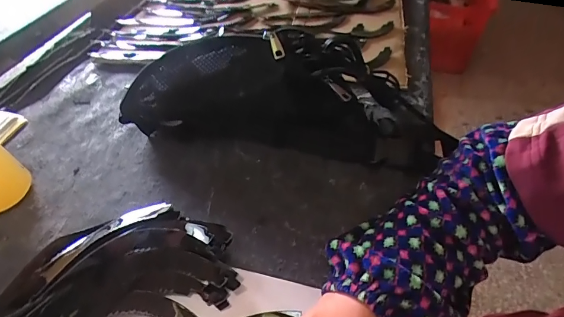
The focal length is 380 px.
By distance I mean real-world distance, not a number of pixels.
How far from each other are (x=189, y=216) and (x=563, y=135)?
317 millimetres

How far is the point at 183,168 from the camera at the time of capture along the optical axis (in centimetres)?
43.9

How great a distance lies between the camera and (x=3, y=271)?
0.350 metres

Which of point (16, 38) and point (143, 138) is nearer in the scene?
point (143, 138)

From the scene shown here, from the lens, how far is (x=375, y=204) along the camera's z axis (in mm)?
398

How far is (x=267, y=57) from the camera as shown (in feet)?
1.365

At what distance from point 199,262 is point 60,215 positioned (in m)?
0.174

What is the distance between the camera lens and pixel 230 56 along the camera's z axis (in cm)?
45.1

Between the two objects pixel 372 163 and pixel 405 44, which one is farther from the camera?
pixel 405 44

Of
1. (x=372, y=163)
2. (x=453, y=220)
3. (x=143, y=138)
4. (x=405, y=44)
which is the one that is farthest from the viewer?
(x=405, y=44)

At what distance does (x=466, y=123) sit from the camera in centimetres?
173.6

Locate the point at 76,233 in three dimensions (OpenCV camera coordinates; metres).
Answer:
(-0.197, 0.072, 0.364)

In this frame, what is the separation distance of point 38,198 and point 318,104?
1.064 ft

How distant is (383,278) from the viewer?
0.271m

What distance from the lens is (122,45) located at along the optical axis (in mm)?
658

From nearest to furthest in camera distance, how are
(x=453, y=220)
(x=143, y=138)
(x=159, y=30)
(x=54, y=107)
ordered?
(x=453, y=220)
(x=143, y=138)
(x=54, y=107)
(x=159, y=30)

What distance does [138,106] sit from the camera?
0.469 metres

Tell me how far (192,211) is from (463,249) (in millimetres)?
248

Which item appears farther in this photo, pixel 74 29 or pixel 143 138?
pixel 74 29

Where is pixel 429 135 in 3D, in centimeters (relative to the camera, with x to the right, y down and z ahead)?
(17.3, -2.8, 44.6)

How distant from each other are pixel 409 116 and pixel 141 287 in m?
0.343

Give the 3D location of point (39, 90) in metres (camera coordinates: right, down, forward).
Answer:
(-0.364, -0.102, 0.569)

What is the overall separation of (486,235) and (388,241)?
8.3 cm
